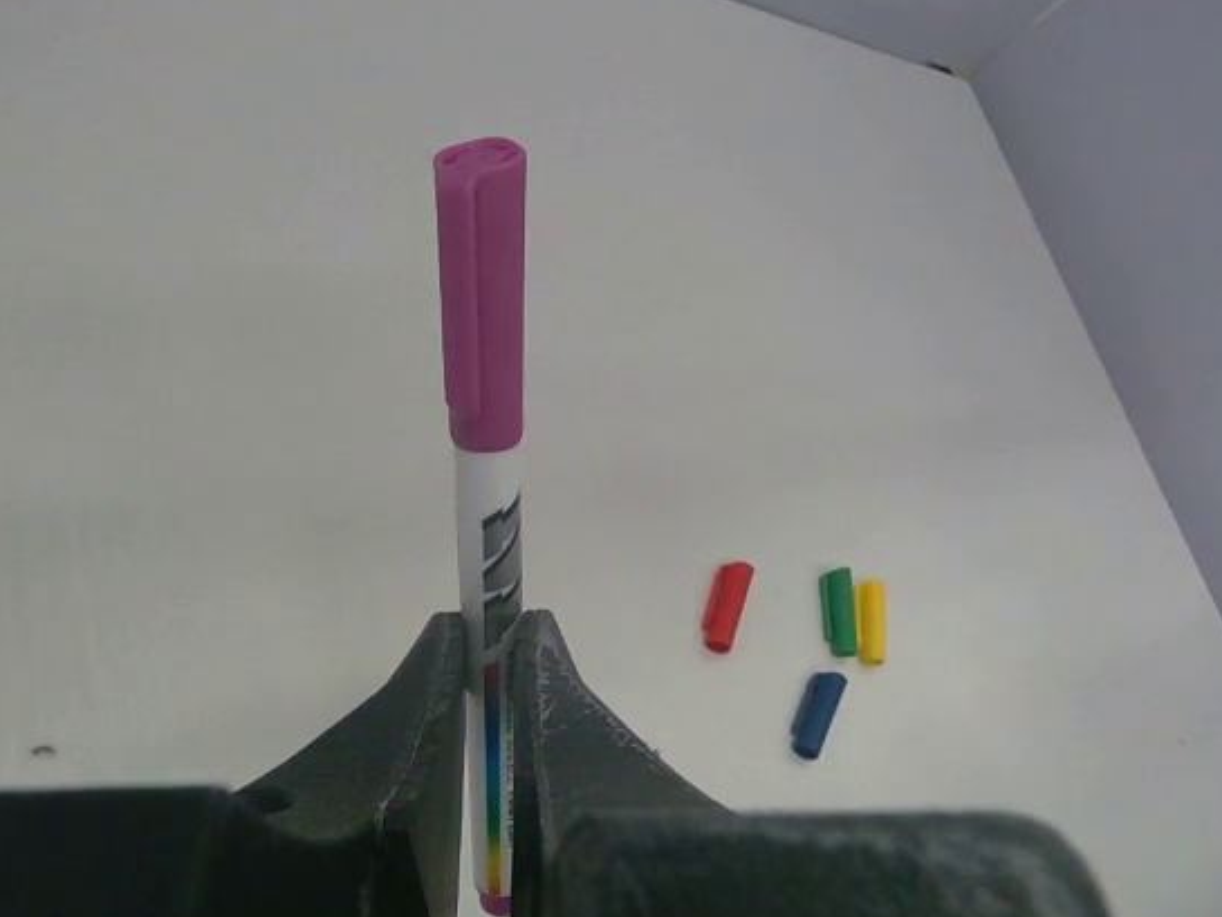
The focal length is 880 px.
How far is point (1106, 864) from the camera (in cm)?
44.9
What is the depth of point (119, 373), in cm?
27.3
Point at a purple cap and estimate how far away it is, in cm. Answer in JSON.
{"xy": [478, 173], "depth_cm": 10.7}
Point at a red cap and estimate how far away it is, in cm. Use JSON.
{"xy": [734, 579], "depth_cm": 37.0}
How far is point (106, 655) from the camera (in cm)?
24.2
